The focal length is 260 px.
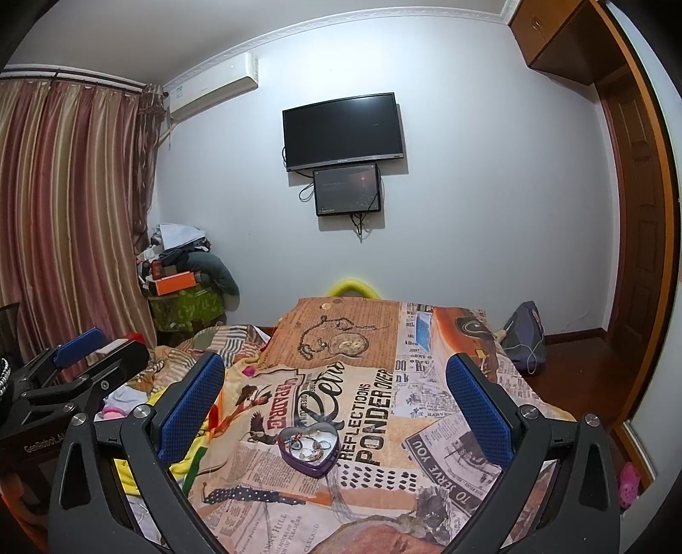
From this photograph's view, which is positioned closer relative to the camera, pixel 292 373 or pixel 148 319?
pixel 292 373

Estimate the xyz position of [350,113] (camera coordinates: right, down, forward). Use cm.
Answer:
(11.0, -102.4, 136.8)

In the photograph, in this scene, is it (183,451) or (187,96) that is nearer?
(183,451)

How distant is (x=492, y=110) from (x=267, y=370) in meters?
1.88

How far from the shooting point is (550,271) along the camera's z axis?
1.33m

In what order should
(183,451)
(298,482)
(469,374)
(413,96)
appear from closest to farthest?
(183,451)
(469,374)
(298,482)
(413,96)

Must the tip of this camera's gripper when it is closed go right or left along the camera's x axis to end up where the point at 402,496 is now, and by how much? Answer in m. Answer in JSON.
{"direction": "right", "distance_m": 0.100}

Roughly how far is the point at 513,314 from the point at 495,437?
70.66 inches

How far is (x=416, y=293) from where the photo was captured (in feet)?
5.32

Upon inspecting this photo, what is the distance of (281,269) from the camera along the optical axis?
1813 mm

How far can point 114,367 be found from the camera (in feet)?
0.32

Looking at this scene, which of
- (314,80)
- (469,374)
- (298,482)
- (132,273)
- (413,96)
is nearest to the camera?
(469,374)

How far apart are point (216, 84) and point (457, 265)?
7.111 feet

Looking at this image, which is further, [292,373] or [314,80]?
[314,80]

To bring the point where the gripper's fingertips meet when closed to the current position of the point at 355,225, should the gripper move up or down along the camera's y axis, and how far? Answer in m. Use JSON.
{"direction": "up", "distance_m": 0.391}

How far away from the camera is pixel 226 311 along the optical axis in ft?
6.64

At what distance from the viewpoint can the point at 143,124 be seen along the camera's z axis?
155.5 centimetres

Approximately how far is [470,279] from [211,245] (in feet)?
6.20

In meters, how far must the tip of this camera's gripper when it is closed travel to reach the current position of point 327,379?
0.49

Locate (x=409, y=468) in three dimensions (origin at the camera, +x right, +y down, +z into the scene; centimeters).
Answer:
(12.4, 30.1, 33.3)

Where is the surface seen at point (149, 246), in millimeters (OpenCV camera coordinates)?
(-1610, -318, 1895)

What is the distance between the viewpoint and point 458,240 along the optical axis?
57.87 inches

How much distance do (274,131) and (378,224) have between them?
3.181ft

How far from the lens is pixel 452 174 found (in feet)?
4.53

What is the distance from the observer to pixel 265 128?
62.57 inches

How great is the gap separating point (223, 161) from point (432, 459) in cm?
208.5

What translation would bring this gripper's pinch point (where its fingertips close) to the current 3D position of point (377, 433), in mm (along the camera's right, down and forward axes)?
(78, 230, 275)
